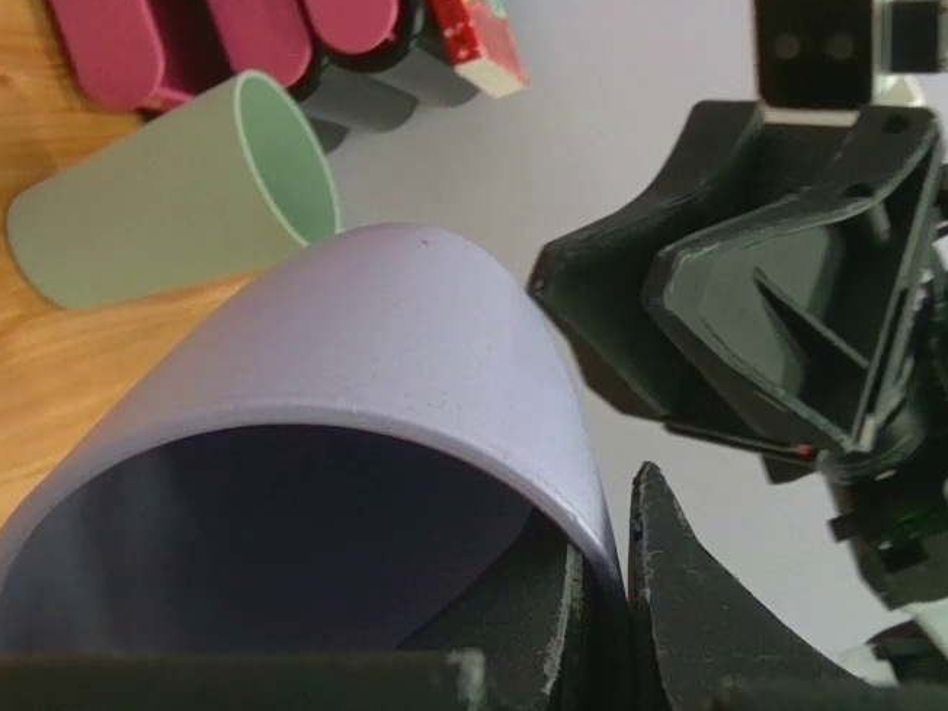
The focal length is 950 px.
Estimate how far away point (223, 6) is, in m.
0.54
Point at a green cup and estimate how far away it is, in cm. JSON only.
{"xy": [198, 199], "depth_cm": 40.2}
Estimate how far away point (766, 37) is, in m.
0.31
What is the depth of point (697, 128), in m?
0.29
